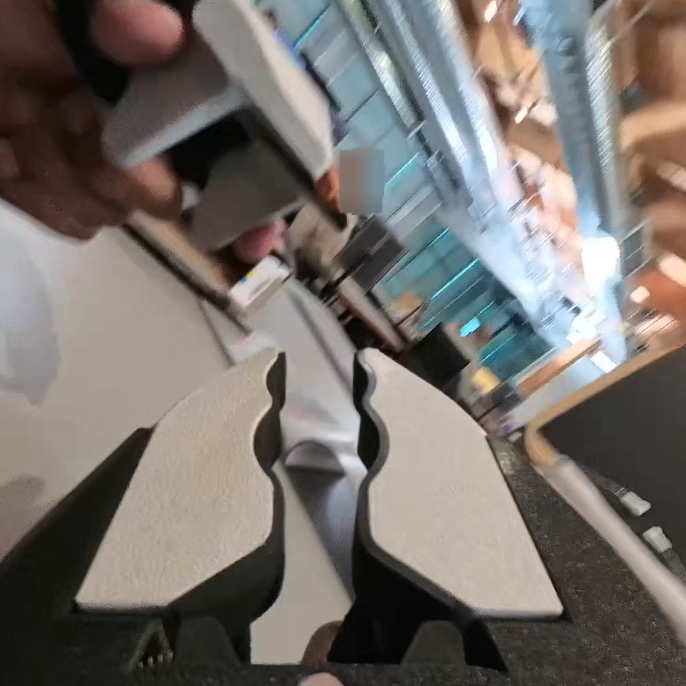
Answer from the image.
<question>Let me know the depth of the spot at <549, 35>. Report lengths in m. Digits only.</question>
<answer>3.031</answer>
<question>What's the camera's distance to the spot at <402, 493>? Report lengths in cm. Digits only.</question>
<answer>8.0</answer>
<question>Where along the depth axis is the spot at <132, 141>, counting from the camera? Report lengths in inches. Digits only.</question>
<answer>5.5</answer>
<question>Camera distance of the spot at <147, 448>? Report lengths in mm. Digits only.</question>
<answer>86</answer>
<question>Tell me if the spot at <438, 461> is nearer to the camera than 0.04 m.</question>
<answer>No</answer>
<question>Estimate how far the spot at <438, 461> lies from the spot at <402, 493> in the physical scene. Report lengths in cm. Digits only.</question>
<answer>1.2</answer>
